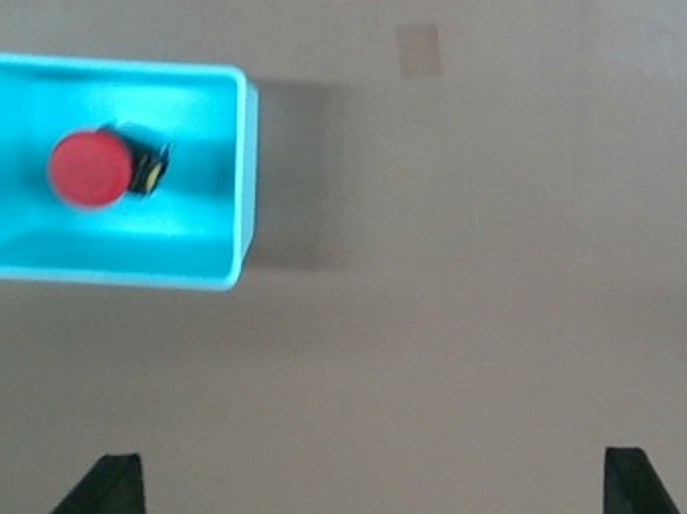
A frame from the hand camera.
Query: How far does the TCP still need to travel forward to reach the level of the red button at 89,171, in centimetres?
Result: 21 centimetres
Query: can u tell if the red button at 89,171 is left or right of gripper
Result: left
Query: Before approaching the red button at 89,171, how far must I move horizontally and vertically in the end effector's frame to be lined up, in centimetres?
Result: left: 15 centimetres; up: 5 centimetres
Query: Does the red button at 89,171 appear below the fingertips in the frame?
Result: no
